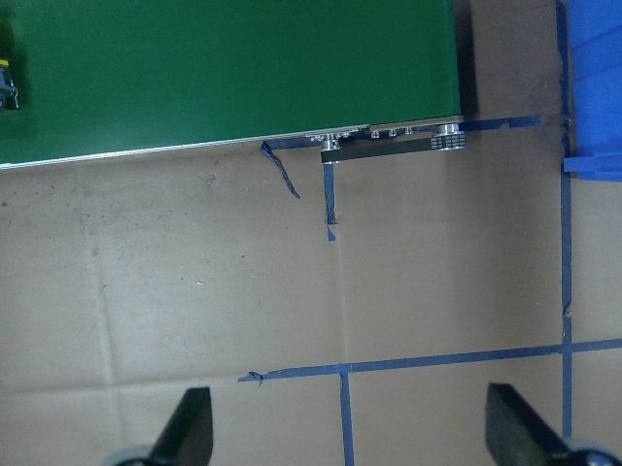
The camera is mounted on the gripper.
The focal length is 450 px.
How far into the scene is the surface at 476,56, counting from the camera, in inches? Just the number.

17.2

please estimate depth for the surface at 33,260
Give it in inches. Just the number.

18.1

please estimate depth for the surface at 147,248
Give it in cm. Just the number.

46.0

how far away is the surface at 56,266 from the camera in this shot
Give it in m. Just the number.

0.462

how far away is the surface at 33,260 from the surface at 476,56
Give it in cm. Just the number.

48.7

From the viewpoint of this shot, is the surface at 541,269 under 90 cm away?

Yep.

